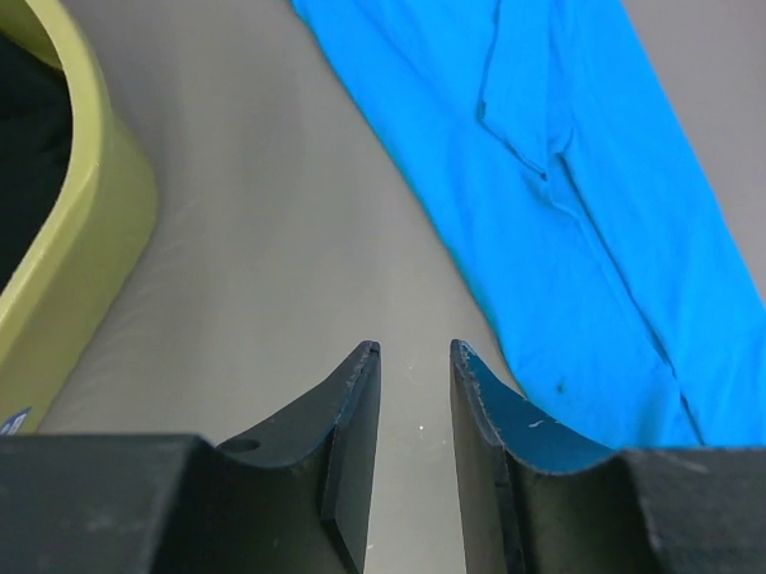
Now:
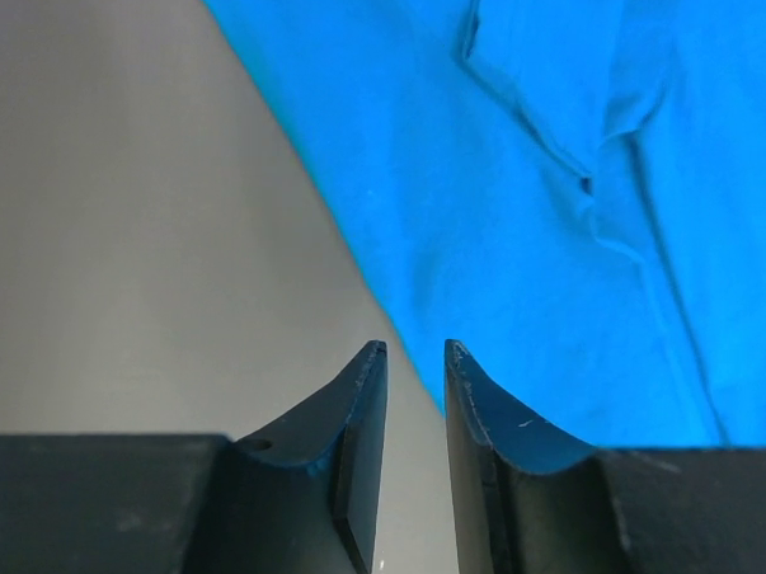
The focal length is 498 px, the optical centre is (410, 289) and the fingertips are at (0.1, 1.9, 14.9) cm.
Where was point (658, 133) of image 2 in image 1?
[575, 154]
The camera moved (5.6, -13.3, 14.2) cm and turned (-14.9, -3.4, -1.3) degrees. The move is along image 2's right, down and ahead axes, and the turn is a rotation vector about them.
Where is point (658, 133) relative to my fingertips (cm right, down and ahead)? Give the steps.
Match in image 1: (575, 154)
Lens distortion: small
Corrected for the turn = (575, 154) rotated by (14.9, 3.4, 1.3) degrees = (635, 0)
Shift in y = 0 − 133 = -133 px
Pixels from centre = 0 − 289 = -289 px
Depth = (focal length × move down − pixels from centre × move ahead) ÷ shift = (498 × (-13.3) − (-289) × 14.2) ÷ (-133) = (-6623.4 − (-4103.8)) ÷ (-133) = -2519.6 ÷ (-133) = 18.9 cm
Right of the camera = (x − centre x) × depth ÷ focal length = (658 − 410) × 18.9 ÷ 498 = 9.4 cm
Down from the camera = (y − centre y) × depth ÷ focal length = (133 − 289) × 18.9 ÷ 498 = -5.9 cm
From the fingertips = (right, down, depth) − fingertips = (9.4, -5.9, 18.9) − (0.1, 1.9, 14.9) = (9.3, -7.8, 4.0) cm
Is that point where the fingertips would close? no
